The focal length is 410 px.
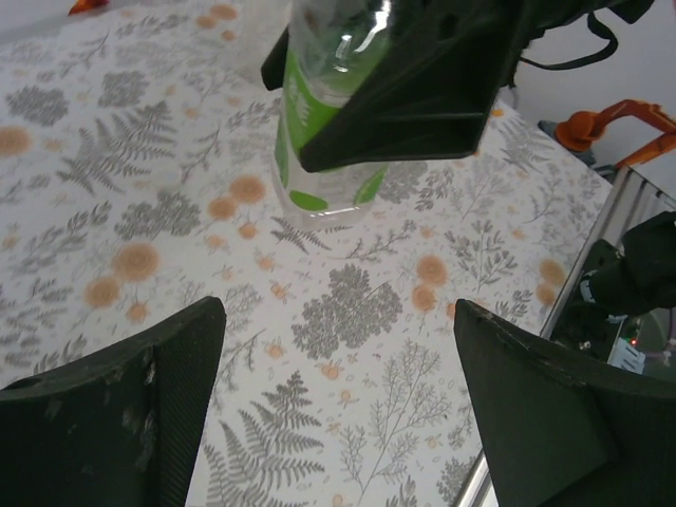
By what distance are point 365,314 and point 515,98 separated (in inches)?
22.29

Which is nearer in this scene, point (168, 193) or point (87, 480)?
point (87, 480)

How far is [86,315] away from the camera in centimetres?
37.2

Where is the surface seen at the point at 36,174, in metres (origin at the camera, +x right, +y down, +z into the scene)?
(-0.307, -0.082, 0.422)

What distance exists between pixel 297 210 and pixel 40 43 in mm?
493

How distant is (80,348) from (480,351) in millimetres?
358

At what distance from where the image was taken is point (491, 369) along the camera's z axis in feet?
0.371

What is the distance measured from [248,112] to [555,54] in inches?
20.60

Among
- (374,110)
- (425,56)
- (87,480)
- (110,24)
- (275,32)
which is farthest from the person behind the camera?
(110,24)

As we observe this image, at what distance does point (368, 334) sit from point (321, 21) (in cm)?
33.1

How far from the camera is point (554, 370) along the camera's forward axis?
84 mm

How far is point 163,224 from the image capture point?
17.09 inches

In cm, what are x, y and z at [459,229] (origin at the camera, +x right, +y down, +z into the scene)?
(16.5, -3.2, 54.2)

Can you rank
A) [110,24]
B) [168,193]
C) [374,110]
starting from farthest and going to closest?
[110,24], [168,193], [374,110]

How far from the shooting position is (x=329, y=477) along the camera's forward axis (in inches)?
14.27

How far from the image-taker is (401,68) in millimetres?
153

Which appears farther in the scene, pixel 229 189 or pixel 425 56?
pixel 229 189

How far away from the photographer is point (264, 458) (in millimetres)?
356

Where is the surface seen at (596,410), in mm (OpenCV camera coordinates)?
(44, 26, 69)

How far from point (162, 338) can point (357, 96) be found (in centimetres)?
11.8

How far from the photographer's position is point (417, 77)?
0.530ft

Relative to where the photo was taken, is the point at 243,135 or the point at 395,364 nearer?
the point at 395,364

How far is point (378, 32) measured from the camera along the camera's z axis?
154 millimetres
